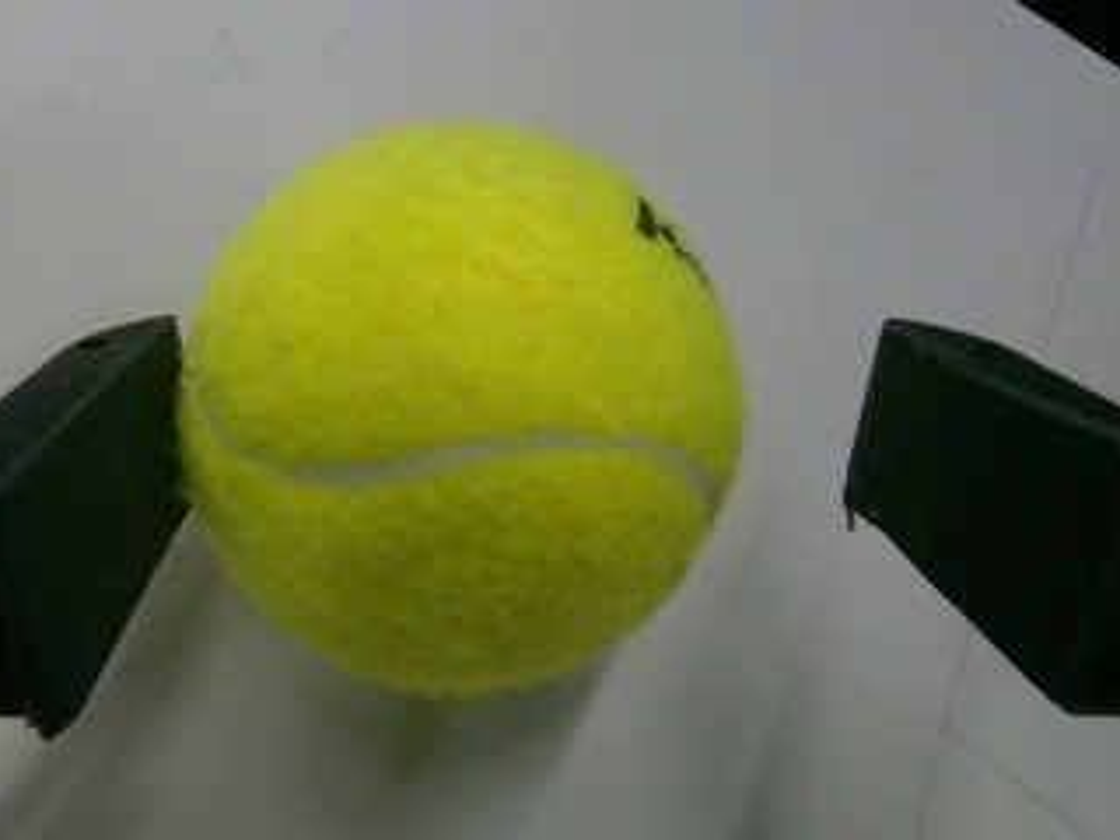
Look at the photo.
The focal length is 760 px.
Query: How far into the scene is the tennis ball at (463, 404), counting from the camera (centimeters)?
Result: 6.4 centimeters or so.
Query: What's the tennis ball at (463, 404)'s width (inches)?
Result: About 2.2 inches.
